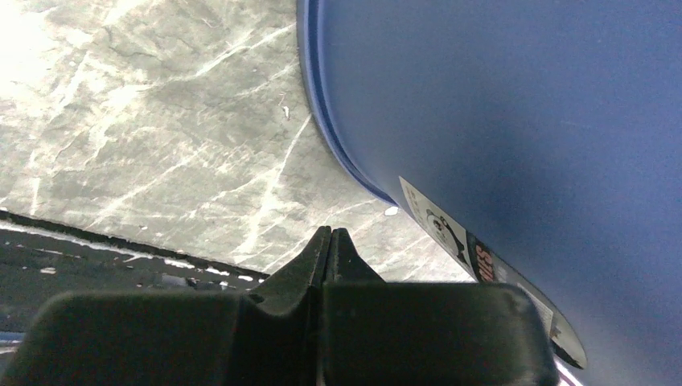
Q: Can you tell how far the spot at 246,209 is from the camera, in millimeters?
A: In this image, the depth of the spot at 246,209 is roughly 175 millimeters.
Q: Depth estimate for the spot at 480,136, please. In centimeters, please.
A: The camera sees the spot at 480,136 at a depth of 8.0 centimeters.
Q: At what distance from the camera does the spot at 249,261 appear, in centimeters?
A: From where the picture was taken, the spot at 249,261 is about 19.8 centimeters away.
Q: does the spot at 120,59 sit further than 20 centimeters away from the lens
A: no
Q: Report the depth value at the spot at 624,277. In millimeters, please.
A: The depth of the spot at 624,277 is 64 millimeters.
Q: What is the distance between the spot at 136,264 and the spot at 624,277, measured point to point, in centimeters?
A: In the real scene, the spot at 136,264 and the spot at 624,277 are separated by 18.4 centimeters, point to point.
